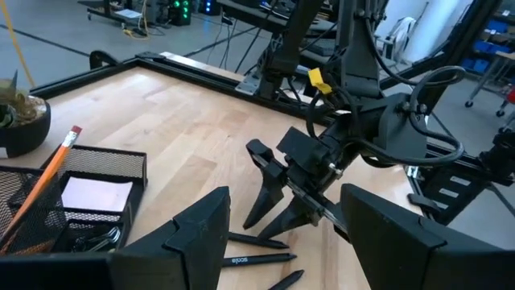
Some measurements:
Question: Please find the distance between the orange pencil and the gripper's fingertips. Answer in mm. Leave out the unit.
Answer: 215

Question: Please find the distance between the dark pen @ column 276, row 258 and the gripper's fingertips. Answer in mm. Leave out the unit.
Answer: 237

